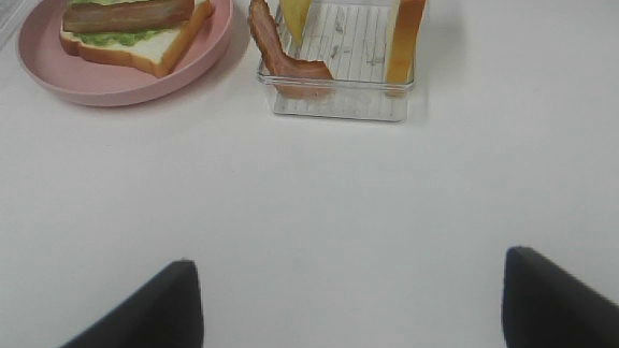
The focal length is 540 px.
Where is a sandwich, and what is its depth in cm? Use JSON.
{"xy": [134, 19], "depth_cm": 52.4}
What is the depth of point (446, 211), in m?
0.414
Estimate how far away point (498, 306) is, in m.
0.364
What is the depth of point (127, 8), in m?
0.533
